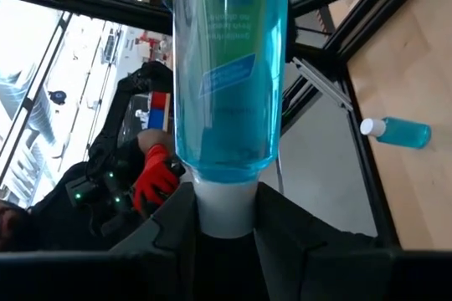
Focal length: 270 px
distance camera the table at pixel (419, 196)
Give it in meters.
Looking through the camera, the table at pixel (419, 196) is about 0.370 meters away.

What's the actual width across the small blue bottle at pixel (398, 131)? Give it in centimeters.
The span of the small blue bottle at pixel (398, 131) from edge to edge is 3.6 centimeters.

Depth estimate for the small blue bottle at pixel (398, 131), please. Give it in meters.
Measured from the camera, the small blue bottle at pixel (398, 131) is 0.360 meters away.

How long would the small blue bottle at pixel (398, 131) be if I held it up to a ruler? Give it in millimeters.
Taking its longest dimension, the small blue bottle at pixel (398, 131) measures about 98 millimeters.

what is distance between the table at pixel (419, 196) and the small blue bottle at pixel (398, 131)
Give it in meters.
The distance separating the table at pixel (419, 196) and the small blue bottle at pixel (398, 131) is roughly 0.097 meters.

